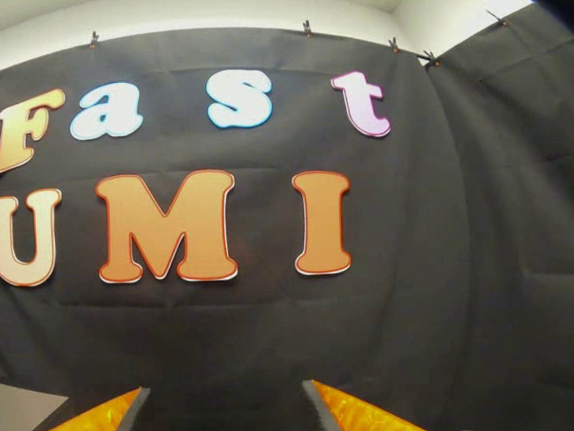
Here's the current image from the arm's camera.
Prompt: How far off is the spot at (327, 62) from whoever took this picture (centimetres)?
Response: The spot at (327, 62) sits about 102.5 cm away.

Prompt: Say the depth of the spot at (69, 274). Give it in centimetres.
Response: Around 69.0 cm.

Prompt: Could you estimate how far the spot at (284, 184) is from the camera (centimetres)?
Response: Estimated at 87.8 cm.

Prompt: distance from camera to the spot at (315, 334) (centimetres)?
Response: The camera is 82.4 cm from the spot at (315, 334).

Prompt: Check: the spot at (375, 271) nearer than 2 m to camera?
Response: Yes

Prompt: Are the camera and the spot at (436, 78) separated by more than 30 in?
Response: Yes

